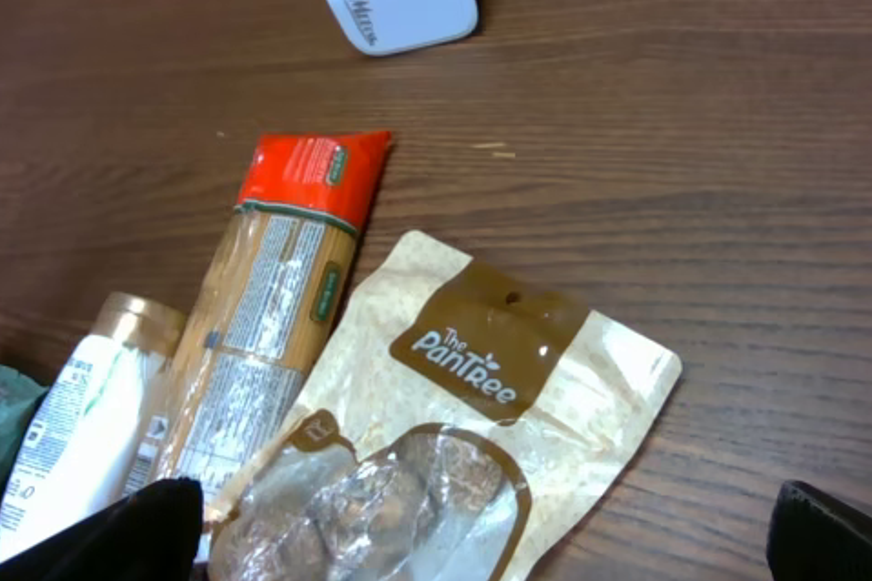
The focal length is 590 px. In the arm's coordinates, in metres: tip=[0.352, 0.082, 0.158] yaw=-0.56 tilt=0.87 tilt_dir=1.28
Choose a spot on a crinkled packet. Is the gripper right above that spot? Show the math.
Crinkled packet: pixel (463, 428)
Where the gripper would land: (601, 532)
Gap right in the image ≈ -0.050 m
Gap up in the image ≈ 0.040 m
Image right, in the arm's axes = (cos(yaw), sin(yaw)) = (cos(-0.56), sin(-0.56)) = (0.847, -0.531)
Image up, in the arm's axes = (-sin(yaw), cos(yaw)) = (0.531, 0.847)
Move = gap right × image right + gap up × image up = -0.050 × (0.847, -0.531) + 0.040 × (0.531, 0.847) = (-0.021, 0.060) m
Goal = tip + move = (0.352, 0.082) + (-0.021, 0.060) = (0.331, 0.142) m
Length of the move = √((-0.021)² + 0.060²) = 0.064 m
Lined up (within 0.02 m)? 0.064 ≥ 0.02, so no
